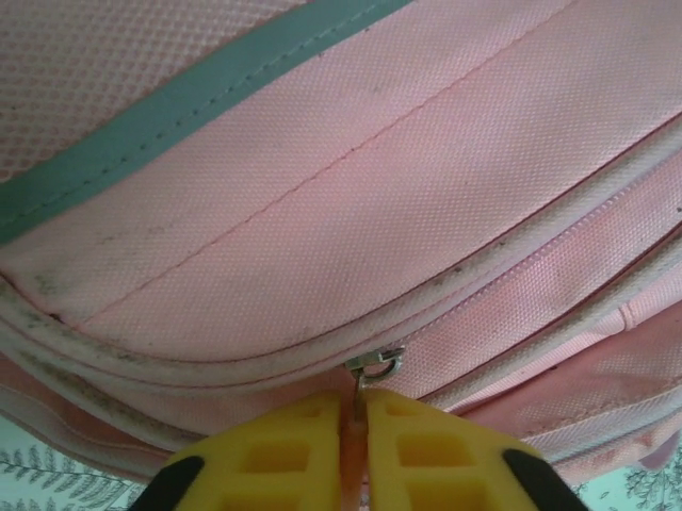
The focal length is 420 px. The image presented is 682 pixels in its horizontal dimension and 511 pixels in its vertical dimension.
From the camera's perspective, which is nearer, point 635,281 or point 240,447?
point 240,447

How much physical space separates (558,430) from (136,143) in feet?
0.393

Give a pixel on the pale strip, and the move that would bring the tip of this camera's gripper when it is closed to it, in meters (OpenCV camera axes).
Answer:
[469,266], offset (0.023, -0.032, -0.011)

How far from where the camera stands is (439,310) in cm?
8.6

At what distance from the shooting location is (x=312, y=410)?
0.080 meters

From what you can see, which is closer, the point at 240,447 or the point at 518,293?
the point at 240,447

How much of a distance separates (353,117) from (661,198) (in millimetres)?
71

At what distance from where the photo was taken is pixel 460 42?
0.081 m

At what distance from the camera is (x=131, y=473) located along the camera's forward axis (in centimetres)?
10.9

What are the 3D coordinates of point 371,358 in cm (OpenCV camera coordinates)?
(0.5, 2.1, 8.5)

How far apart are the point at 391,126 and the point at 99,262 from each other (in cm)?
6.0

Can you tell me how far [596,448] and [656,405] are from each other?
0.020 meters

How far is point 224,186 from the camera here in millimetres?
76

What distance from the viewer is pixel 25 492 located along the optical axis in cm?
16.0

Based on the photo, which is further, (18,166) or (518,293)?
(518,293)

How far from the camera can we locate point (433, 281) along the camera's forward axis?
0.083 m

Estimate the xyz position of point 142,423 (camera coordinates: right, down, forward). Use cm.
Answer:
(-4.6, 3.8, 9.4)

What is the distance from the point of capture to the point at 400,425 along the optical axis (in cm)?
7.3
